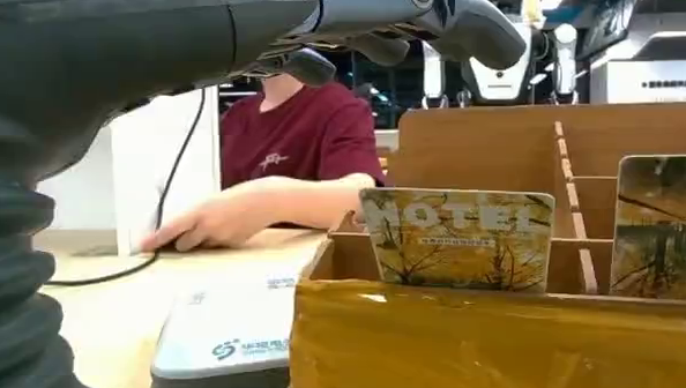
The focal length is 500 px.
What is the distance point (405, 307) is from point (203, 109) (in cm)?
58.1

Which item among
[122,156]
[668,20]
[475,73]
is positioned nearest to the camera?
[122,156]

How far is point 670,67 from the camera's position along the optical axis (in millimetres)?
4353

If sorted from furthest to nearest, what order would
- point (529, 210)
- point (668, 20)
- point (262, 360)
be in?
point (668, 20) → point (262, 360) → point (529, 210)

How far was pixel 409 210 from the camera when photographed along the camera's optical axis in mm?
143

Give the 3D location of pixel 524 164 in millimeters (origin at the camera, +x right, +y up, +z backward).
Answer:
(109, 18, -285)

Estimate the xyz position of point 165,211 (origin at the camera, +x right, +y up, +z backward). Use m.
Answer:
(-0.209, -0.021, -0.616)

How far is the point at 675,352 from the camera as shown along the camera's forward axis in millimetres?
138

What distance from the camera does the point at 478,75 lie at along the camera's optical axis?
6.244ft

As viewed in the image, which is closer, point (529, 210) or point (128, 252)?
point (529, 210)

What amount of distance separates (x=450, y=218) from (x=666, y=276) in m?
0.079

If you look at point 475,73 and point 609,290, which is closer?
point 609,290

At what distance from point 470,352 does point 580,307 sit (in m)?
0.037

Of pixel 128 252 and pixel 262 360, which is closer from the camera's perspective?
pixel 262 360

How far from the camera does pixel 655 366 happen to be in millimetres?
140

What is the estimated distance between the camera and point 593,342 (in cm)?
14.5

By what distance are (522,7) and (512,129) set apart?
1865mm

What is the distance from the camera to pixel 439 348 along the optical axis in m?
0.161

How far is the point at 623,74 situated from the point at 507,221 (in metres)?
5.183

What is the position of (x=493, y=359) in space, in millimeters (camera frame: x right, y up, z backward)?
(48, -53, -155)

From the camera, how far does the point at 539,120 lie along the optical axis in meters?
0.279

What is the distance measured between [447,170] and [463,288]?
14.7 centimetres

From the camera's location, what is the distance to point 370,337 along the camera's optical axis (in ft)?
0.554
